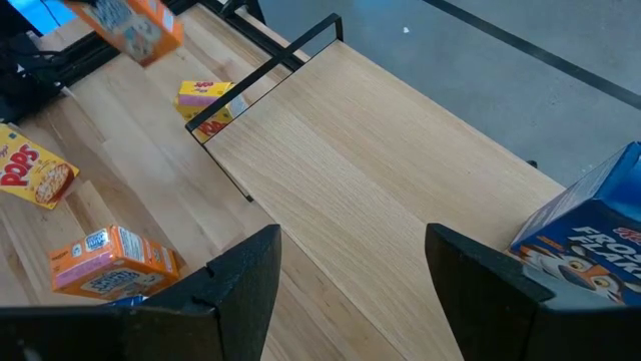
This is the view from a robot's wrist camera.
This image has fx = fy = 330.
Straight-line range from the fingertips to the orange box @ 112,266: 32.3 cm.
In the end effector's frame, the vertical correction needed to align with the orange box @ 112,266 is 14.1 cm down.
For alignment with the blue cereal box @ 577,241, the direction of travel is right.
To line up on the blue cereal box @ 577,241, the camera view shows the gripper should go down.
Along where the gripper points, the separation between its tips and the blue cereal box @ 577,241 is 6.0 cm.
